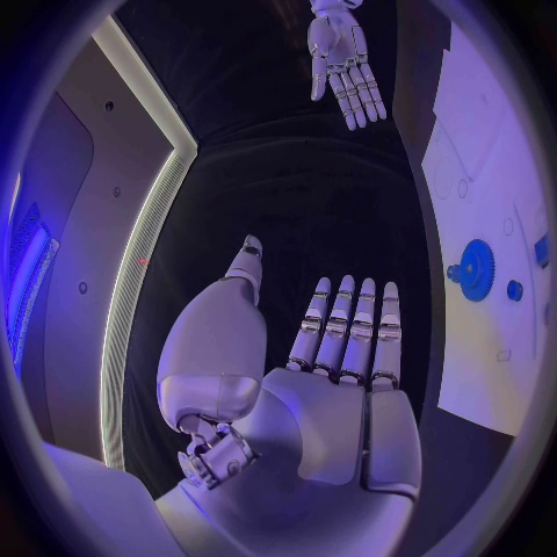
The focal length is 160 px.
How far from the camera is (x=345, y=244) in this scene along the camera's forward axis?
54.1cm

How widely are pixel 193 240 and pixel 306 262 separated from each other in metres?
0.669

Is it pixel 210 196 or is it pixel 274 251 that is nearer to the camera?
pixel 274 251

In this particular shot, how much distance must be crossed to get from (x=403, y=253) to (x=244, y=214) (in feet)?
2.230

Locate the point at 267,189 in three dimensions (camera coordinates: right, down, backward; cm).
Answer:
(-6.2, -33.4, -68.9)

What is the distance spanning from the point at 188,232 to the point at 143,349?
0.741 m

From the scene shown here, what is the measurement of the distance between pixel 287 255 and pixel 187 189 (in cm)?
97.3

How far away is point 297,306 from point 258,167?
0.610m

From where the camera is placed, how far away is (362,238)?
0.521 meters

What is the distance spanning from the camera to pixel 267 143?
2.528 feet

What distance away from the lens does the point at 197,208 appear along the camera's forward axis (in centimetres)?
88.1

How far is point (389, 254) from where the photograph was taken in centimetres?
47.9

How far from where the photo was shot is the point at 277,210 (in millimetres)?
640

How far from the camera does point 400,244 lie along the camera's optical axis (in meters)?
0.469

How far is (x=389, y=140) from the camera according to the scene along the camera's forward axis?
1.697 ft

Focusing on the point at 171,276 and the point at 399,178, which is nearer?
the point at 399,178

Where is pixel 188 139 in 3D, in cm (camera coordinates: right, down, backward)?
(-79.7, -96.7, -102.2)

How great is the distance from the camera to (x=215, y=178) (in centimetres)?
88.0

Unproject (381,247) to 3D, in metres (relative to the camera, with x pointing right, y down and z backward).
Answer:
(0.357, -0.091, -0.491)

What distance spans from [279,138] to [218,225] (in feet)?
1.685

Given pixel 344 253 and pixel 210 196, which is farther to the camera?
pixel 210 196
